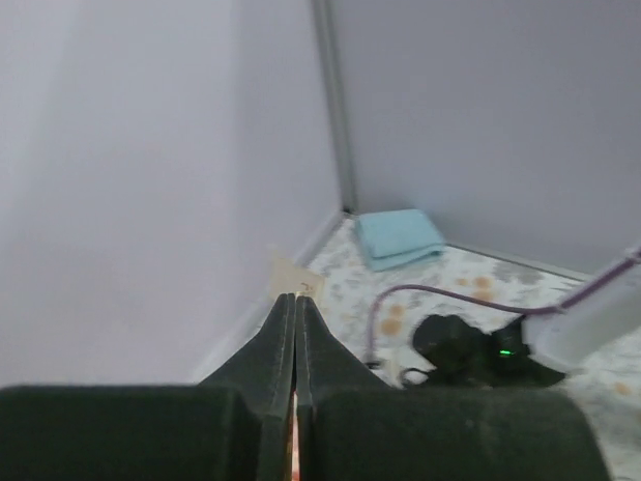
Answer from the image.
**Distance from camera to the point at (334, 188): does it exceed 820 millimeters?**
Yep

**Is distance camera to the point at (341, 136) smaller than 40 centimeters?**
Nope

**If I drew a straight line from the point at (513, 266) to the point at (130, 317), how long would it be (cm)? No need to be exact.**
72 centimeters

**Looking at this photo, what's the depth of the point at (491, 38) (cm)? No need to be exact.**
74 centimeters

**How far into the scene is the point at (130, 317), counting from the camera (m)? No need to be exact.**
0.65 meters

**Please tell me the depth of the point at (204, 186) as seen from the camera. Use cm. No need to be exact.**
71 centimeters

